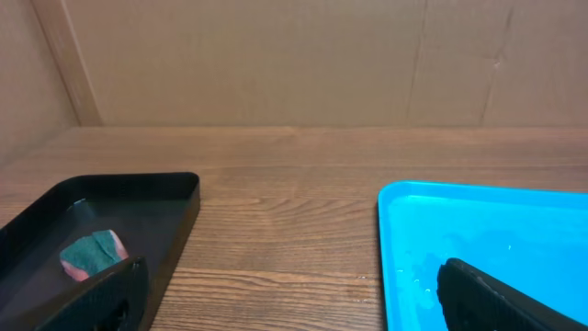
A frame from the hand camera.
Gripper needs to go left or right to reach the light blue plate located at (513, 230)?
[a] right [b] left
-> [a]
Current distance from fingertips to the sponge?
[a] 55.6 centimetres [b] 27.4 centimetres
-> [b]
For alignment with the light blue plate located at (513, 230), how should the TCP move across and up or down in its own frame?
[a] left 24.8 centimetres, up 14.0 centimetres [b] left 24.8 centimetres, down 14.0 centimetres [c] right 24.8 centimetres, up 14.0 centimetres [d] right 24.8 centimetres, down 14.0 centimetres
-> [d]
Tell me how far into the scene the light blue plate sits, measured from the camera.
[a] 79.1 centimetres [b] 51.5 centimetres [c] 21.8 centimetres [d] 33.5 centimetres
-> [d]
